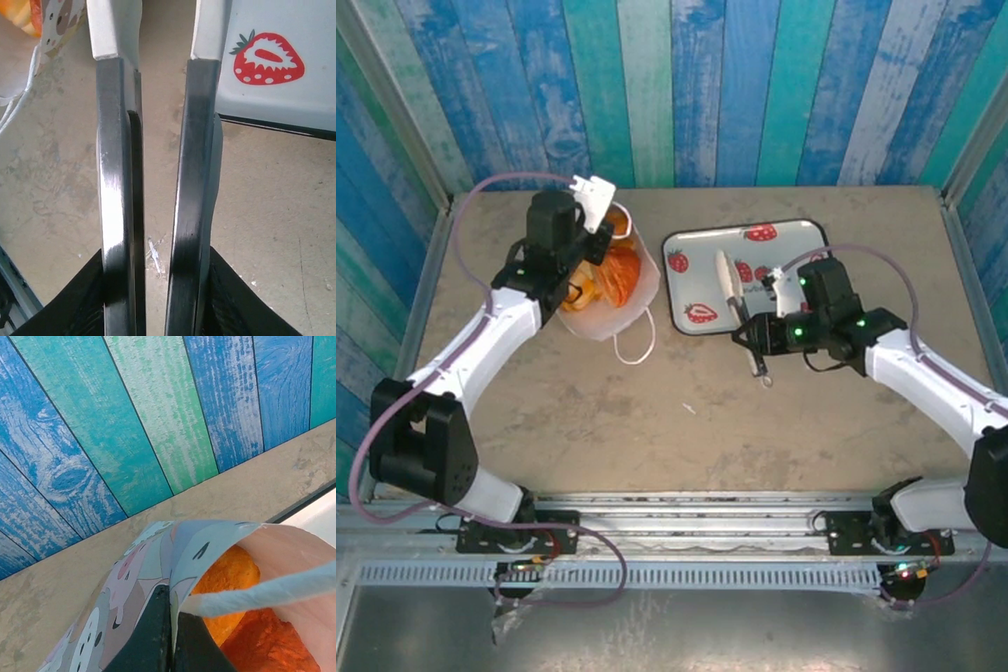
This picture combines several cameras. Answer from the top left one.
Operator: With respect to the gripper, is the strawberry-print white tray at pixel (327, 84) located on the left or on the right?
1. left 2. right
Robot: 2. right
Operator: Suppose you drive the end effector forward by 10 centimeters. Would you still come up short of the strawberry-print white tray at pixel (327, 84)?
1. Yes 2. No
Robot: 1. Yes
